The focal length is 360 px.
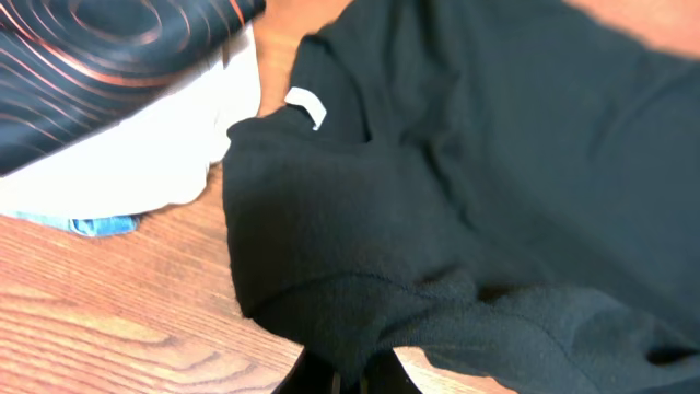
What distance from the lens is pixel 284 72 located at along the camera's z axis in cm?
32.9

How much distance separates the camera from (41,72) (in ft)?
0.651

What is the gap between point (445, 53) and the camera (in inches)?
12.61

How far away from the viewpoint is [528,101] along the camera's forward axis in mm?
328

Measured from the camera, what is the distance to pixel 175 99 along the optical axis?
26.0cm

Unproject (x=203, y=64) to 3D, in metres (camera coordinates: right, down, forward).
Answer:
(-0.113, -0.103, 0.272)

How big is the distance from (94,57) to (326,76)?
168 millimetres

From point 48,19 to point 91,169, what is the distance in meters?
0.089

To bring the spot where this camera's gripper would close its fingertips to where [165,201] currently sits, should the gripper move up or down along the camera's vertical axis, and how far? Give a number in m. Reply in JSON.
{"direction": "up", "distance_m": 0.031}

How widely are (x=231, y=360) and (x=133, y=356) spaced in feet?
0.247

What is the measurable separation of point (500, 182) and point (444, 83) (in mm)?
100

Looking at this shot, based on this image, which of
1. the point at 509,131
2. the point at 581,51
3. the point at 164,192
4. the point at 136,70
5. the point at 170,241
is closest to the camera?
the point at 136,70

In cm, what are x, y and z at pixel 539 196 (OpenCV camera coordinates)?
(16.5, -0.1, 30.9)

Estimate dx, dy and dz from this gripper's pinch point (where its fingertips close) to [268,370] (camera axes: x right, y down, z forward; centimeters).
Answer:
(-6.6, 10.6, 19.1)

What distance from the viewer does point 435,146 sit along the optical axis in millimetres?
307

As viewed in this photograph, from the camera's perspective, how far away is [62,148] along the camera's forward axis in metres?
0.225

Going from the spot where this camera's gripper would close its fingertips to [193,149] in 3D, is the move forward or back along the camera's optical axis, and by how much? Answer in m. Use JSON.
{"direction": "forward", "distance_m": 0.161}

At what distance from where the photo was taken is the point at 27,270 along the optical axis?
0.279m

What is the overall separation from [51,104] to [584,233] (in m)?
0.401

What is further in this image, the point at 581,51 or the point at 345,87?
the point at 581,51

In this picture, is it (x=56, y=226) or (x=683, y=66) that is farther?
(x=683, y=66)

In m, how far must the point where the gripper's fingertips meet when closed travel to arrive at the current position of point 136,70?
0.210

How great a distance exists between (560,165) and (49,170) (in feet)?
1.302

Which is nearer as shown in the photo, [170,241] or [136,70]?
[136,70]

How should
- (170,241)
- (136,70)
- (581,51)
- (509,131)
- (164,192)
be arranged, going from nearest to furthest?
1. (136,70)
2. (164,192)
3. (170,241)
4. (509,131)
5. (581,51)

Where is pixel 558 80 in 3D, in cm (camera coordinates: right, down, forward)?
(19.8, -11.3, 33.8)

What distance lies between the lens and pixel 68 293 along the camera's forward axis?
0.279m
